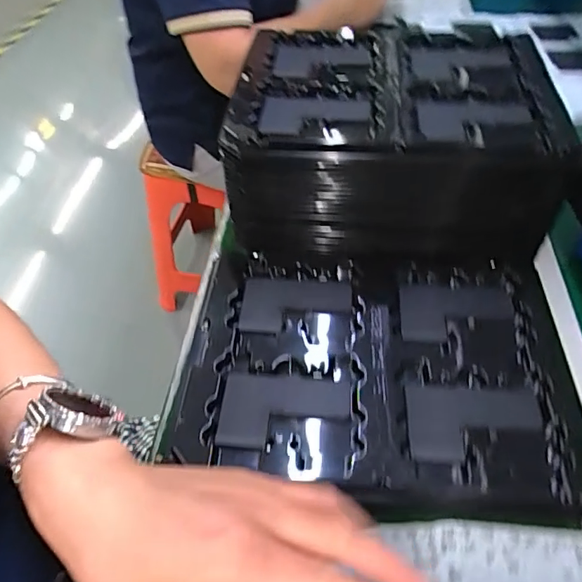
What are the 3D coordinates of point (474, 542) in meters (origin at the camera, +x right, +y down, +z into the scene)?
(0.119, 0.163, 0.314)

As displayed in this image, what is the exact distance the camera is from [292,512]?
22.9 cm

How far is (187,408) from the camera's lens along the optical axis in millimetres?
356

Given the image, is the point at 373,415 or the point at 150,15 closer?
the point at 373,415

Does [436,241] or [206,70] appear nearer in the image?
[436,241]

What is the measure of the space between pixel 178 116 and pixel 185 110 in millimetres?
23

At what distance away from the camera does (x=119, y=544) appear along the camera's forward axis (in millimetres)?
211

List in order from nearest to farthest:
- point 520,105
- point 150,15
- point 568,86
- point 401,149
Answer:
1. point 401,149
2. point 520,105
3. point 568,86
4. point 150,15

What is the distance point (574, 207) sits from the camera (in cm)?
41.2

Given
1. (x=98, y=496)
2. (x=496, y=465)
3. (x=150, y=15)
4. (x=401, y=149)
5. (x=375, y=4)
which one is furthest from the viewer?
(x=375, y=4)

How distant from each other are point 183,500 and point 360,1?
0.874 metres

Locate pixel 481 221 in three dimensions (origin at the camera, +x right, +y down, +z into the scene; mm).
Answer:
(169, -61, 429)

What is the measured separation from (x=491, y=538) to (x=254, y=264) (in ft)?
0.942

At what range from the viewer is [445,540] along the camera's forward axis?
315 mm

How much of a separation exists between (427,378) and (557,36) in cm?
73.0

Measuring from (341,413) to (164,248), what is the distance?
3.391 feet

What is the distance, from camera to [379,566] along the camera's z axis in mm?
227

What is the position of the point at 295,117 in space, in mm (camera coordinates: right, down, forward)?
(4, -153, 429)

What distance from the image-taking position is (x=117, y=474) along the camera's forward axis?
0.238m

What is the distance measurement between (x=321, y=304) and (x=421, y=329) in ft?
0.286

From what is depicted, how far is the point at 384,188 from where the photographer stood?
42.0 centimetres

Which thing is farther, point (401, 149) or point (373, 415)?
point (401, 149)

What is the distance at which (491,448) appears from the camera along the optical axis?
339mm
